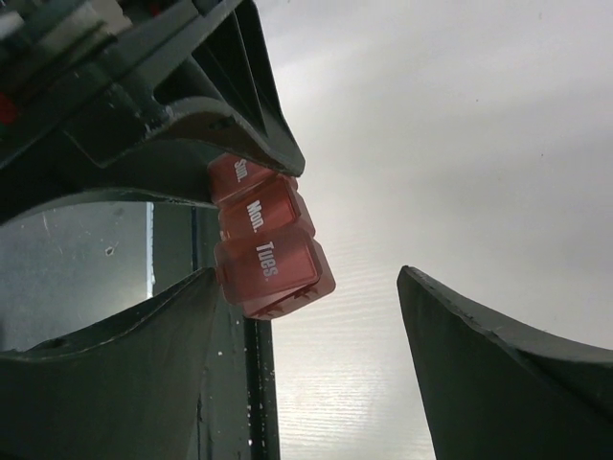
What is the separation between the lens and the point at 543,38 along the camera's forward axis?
331mm

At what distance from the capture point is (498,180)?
1.066ft

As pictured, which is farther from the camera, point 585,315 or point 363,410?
point 363,410

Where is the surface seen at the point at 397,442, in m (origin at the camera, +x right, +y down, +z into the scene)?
(0.075, 0.180, 0.319)

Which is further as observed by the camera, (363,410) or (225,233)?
(363,410)

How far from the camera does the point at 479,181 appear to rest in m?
0.33

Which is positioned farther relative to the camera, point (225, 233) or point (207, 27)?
point (225, 233)

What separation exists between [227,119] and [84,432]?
8.7 cm

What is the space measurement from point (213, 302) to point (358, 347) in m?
0.23

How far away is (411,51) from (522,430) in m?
0.38

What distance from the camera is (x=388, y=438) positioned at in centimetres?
32.2

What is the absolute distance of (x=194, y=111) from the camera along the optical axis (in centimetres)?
9.7

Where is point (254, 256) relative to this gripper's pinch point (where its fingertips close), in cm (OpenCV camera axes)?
(-2.4, -0.6, 1.6)

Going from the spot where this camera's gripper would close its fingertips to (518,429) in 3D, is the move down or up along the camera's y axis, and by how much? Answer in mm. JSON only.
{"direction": "down", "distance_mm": 19}

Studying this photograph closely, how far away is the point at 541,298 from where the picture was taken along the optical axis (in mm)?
299

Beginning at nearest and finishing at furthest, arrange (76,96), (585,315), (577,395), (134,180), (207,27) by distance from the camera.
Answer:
(577,395) → (76,96) → (207,27) → (134,180) → (585,315)

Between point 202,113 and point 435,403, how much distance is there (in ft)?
0.35

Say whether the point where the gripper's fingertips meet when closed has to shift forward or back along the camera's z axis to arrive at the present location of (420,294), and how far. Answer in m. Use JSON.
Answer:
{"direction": "back", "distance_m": 0.029}

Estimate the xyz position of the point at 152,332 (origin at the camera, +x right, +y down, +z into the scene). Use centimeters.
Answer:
(-3.7, 2.3, 8.7)

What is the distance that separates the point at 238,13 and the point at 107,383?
0.14 m

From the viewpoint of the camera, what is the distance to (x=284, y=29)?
43.6cm

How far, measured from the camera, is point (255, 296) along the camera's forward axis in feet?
0.52

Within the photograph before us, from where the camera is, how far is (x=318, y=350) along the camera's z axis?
0.36 meters

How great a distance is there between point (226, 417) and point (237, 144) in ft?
1.10

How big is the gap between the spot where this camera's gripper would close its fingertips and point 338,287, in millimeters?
216

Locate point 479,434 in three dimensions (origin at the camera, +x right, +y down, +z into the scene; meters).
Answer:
(0.037, 0.044, 0.081)

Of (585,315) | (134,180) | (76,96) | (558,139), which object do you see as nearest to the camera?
(76,96)
